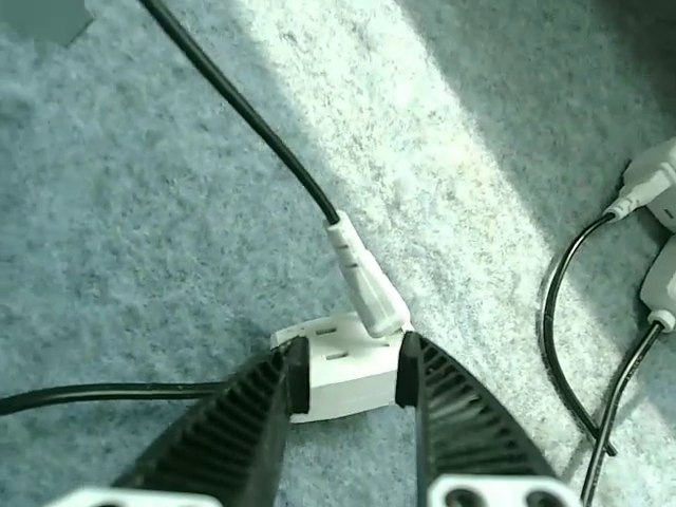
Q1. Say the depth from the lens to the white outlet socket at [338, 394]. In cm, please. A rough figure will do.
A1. Approximately 15 centimetres

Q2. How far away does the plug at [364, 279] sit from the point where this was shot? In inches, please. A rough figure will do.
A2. Approximately 6 inches

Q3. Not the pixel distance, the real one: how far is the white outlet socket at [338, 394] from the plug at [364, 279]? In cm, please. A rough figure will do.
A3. Approximately 4 centimetres

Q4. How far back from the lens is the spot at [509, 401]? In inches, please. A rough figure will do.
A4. Approximately 8 inches

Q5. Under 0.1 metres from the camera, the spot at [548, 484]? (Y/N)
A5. Y

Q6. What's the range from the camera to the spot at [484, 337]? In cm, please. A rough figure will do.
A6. Approximately 21 centimetres

